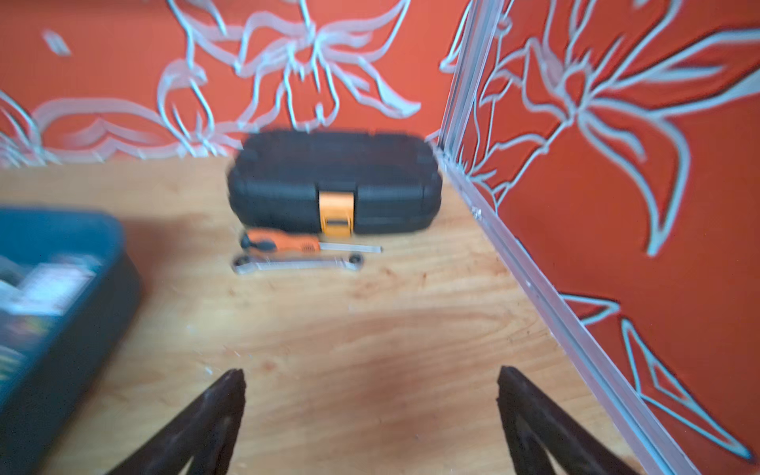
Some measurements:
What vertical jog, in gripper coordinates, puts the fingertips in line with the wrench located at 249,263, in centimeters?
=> down by 6.5cm
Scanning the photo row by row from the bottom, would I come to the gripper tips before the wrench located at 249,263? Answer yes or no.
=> yes
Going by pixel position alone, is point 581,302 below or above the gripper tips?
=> above
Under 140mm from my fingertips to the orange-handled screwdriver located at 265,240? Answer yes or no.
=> no
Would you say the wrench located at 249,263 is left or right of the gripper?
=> left
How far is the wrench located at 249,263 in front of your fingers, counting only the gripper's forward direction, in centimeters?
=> 17.4cm
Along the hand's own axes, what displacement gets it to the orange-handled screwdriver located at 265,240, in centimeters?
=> left by 11.6cm, then down by 4.5cm, then forward by 18.7cm
